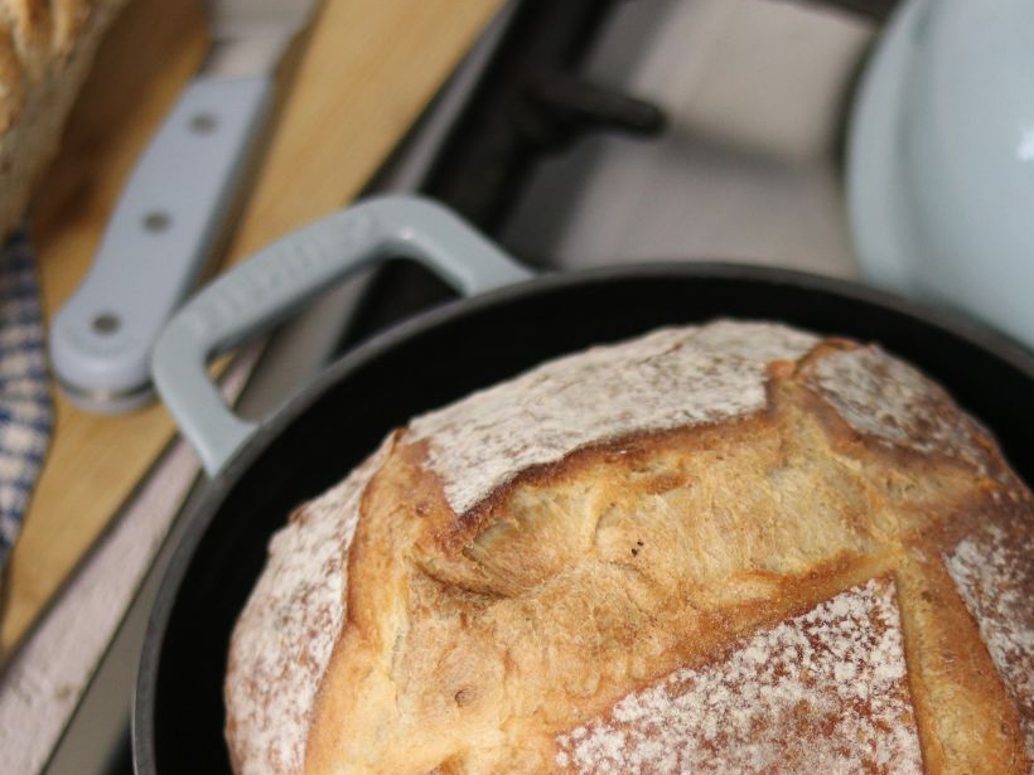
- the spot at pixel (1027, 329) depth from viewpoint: 594mm
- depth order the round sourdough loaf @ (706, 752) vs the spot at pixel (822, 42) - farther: the spot at pixel (822, 42)
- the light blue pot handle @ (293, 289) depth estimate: 597mm
